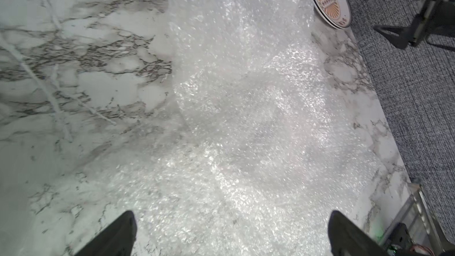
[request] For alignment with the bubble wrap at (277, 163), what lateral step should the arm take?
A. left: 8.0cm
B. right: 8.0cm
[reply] B. right: 8.0cm
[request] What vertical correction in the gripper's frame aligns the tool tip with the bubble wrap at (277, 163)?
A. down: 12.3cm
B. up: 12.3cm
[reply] A. down: 12.3cm
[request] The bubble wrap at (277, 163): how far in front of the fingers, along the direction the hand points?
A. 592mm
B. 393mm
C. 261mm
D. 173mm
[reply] D. 173mm
